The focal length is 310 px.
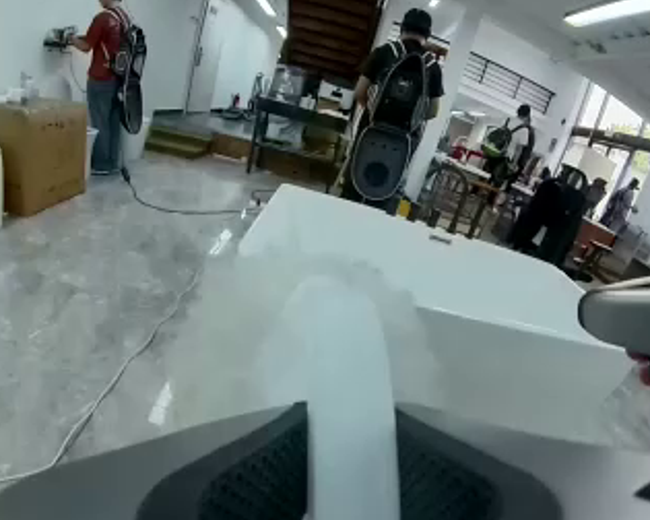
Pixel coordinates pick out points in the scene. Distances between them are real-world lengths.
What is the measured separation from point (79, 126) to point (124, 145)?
983mm

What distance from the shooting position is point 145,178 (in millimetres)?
2485

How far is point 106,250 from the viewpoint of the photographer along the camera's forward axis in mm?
1464

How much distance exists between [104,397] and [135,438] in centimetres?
18.2

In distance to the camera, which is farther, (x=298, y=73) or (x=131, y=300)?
(x=298, y=73)

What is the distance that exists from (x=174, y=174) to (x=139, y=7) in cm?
204.6

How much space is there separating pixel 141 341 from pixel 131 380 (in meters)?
0.184

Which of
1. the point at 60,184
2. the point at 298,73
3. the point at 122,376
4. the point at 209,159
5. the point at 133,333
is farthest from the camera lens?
the point at 298,73

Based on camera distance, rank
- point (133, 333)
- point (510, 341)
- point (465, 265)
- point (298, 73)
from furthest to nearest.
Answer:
point (298, 73), point (465, 265), point (133, 333), point (510, 341)

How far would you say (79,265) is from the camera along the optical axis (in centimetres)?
129.9

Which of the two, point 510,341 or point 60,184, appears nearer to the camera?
point 510,341

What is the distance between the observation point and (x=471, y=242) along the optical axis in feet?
4.199

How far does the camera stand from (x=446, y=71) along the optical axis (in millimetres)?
3168

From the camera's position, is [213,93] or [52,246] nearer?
[52,246]

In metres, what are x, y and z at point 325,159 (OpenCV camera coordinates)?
(-0.004, -1.160, 3.495)

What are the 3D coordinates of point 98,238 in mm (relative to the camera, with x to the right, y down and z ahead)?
(-1272, -118, 1534)

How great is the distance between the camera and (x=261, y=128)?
3.386m

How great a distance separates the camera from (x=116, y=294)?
122.2cm

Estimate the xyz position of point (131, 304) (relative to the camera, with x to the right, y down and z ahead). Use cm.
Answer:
(-82.2, 19.0, 120.1)

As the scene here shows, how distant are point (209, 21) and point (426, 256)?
17.085 ft

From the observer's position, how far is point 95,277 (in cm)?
126.6

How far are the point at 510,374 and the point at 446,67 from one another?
362.7cm

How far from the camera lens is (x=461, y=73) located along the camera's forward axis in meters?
3.161
